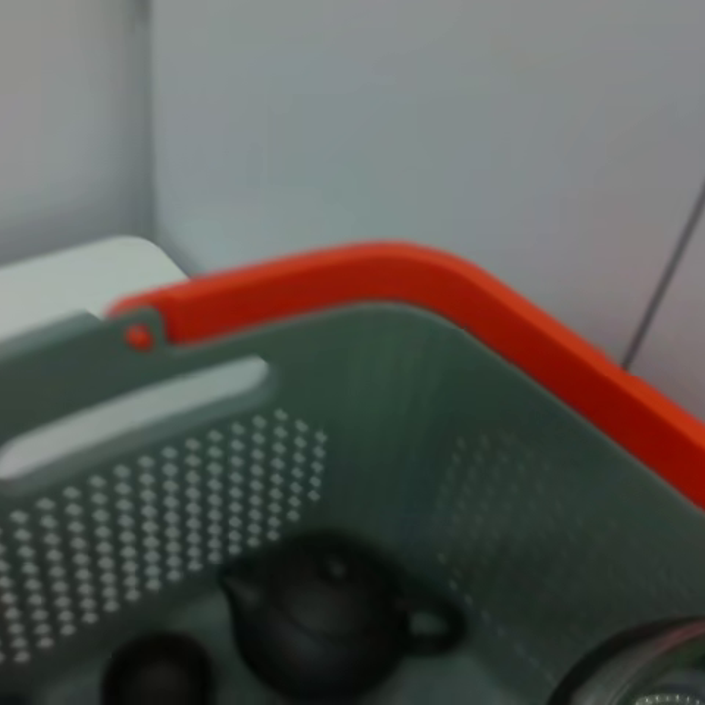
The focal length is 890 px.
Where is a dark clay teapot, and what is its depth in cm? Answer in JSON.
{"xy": [325, 613], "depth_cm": 39.1}
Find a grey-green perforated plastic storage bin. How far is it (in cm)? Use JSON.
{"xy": [387, 429], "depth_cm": 41.3}
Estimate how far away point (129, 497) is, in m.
0.360
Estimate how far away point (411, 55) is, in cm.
43.8
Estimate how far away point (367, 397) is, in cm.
39.4
